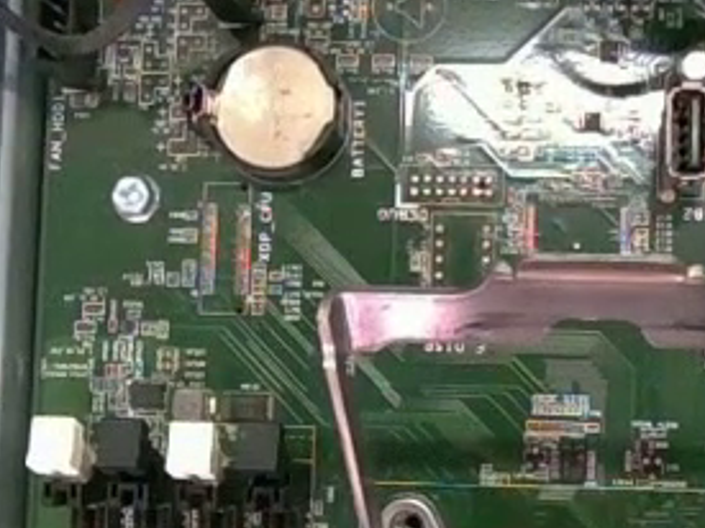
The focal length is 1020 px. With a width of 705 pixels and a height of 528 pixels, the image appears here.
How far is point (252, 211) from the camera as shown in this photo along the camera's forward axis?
172mm

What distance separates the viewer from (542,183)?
163mm

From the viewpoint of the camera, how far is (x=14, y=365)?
0.17 meters

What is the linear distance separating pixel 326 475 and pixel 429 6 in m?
0.08

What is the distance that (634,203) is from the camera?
0.16 meters

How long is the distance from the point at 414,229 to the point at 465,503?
4.5 cm

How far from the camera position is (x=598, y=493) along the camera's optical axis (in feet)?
0.51

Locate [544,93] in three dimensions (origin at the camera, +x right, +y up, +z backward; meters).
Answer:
(0.031, 0.028, -0.165)

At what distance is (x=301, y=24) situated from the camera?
17.6 cm

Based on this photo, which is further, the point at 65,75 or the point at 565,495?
the point at 65,75

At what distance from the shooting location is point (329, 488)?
0.16m

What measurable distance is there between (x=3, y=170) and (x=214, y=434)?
0.06 meters

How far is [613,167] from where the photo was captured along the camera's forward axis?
16.1 cm

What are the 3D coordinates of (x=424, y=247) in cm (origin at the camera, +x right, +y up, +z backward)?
(1.2, 0.3, -16.6)

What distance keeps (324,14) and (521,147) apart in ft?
0.13

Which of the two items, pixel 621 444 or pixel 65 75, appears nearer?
pixel 621 444
